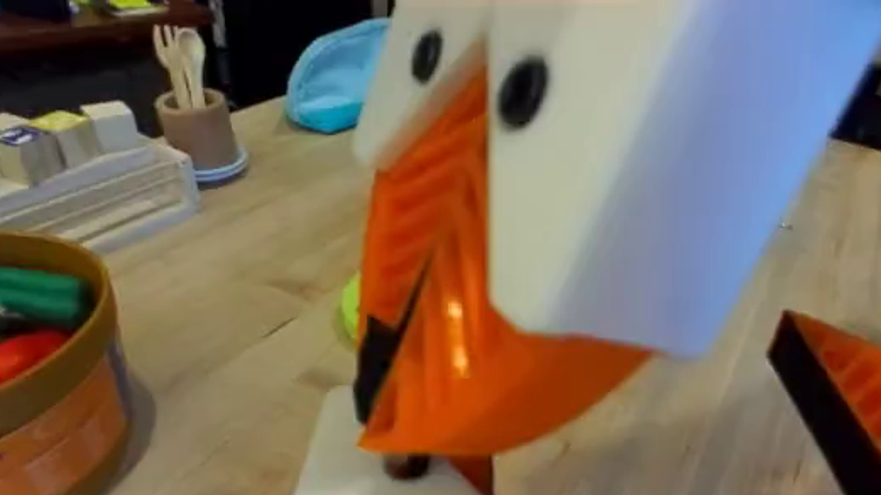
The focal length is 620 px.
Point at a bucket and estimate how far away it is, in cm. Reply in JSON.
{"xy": [39, 431], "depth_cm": 25.4}
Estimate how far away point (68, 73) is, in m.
1.739
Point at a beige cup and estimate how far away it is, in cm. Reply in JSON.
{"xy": [196, 127], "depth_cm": 53.7}
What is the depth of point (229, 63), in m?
2.419
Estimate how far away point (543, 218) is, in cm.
9.0
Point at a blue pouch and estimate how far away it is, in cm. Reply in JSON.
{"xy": [337, 65], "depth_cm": 67.2}
